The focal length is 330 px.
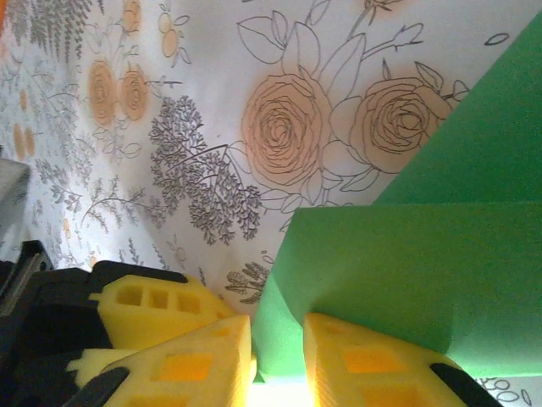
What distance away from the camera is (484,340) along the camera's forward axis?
0.219 ft

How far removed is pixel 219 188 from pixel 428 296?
9.8 centimetres

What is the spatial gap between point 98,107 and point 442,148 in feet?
0.69

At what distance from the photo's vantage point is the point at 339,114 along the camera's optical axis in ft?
0.34

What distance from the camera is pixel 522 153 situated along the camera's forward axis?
61 millimetres

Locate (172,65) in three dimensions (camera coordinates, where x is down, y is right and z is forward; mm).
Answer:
(-64, -47, 154)

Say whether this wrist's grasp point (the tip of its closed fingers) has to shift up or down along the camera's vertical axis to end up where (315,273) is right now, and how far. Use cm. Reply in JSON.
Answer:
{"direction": "up", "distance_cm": 1.8}

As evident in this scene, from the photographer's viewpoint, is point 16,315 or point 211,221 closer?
point 16,315

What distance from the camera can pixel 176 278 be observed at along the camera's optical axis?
0.489 ft

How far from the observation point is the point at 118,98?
19.2cm

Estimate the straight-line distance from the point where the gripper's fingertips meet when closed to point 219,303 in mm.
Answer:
60

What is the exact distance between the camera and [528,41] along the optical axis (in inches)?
2.64

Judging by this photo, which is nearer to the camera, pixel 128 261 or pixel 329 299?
pixel 329 299

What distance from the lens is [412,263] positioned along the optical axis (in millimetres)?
69

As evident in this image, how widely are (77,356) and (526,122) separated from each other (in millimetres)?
138

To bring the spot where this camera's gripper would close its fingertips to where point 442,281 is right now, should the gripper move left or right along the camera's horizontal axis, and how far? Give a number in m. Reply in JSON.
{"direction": "right", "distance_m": 0.033}

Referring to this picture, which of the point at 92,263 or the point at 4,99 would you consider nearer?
the point at 92,263

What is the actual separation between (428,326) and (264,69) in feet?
0.31

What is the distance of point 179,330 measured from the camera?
13.4cm

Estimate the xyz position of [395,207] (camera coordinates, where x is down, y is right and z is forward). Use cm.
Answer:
(0.1, 2.5, 6.9)

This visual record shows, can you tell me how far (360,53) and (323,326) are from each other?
7.5 cm

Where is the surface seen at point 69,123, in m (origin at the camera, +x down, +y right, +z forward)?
(-0.061, -0.156, 0.249)

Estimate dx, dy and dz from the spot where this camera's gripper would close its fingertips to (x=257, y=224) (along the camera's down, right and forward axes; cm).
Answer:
(-2.7, -0.7, 3.9)

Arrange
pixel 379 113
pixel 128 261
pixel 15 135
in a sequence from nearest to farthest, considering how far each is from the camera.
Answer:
1. pixel 379 113
2. pixel 128 261
3. pixel 15 135

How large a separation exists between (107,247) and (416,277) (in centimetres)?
22.4

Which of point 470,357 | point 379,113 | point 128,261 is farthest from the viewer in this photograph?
point 128,261

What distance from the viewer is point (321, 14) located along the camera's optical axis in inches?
3.97
